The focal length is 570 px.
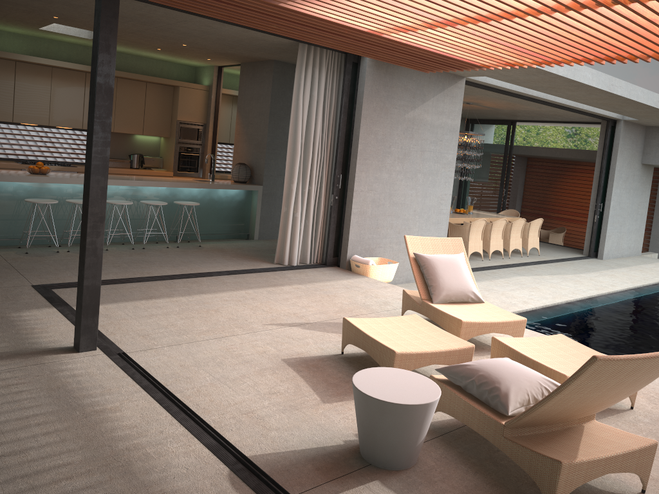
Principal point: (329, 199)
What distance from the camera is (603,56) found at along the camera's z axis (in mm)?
5678

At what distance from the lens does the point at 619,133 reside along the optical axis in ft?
42.9

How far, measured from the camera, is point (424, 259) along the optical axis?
5.55m

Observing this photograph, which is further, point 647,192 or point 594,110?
point 647,192

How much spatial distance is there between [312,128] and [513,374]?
495cm

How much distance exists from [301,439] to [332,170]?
16.7ft

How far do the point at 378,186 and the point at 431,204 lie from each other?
4.13ft

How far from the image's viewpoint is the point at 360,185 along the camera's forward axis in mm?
7798

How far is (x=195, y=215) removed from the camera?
8.80 meters

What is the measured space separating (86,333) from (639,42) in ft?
16.4

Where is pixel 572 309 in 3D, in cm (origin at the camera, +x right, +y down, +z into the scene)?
(346, 157, 810)

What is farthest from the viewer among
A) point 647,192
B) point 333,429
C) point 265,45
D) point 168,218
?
point 647,192

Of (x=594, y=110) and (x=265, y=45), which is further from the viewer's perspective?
(x=594, y=110)

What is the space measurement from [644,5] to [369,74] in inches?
163

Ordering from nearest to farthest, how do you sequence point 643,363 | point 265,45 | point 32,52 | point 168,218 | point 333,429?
point 643,363 < point 333,429 < point 265,45 < point 168,218 < point 32,52

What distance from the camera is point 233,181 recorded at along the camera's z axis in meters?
9.79

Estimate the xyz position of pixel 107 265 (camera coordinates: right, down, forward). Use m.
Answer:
(-2.59, 0.77, 6.62)

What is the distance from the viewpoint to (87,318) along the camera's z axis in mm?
3987

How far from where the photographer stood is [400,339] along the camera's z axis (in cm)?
419

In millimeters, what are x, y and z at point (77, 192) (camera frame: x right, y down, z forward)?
(-3370, -89, 7606)

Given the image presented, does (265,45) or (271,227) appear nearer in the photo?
(265,45)

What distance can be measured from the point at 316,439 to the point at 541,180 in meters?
17.8

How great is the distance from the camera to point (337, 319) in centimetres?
546
